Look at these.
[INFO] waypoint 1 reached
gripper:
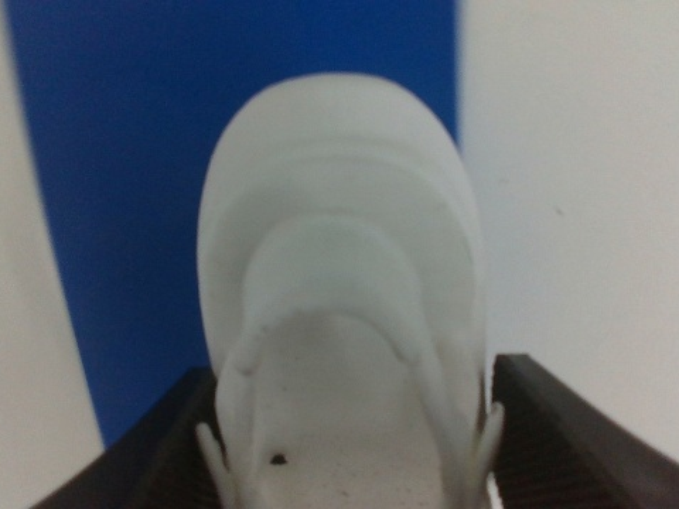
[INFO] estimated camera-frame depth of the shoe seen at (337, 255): 116 millimetres.
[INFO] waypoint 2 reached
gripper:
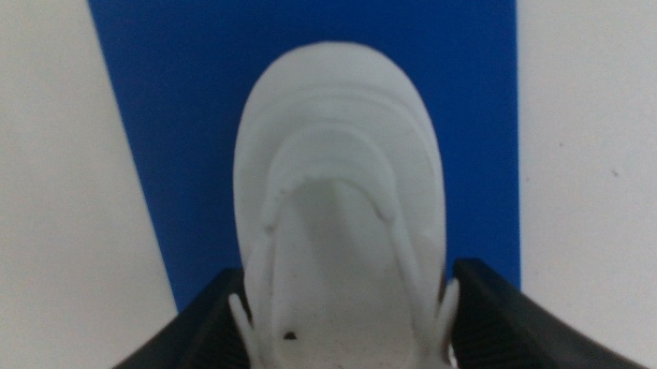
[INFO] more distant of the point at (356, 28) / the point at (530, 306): The point at (356, 28).
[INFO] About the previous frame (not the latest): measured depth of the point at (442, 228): 146 millimetres.
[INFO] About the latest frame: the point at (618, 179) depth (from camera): 137 millimetres.
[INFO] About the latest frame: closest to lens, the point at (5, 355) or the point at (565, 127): The point at (565, 127).
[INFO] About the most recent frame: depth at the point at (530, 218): 146 millimetres.
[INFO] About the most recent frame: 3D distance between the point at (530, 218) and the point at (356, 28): 76 millimetres.
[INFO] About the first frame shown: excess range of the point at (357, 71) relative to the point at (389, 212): 25 millimetres.
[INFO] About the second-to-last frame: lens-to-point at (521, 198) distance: 169 millimetres.
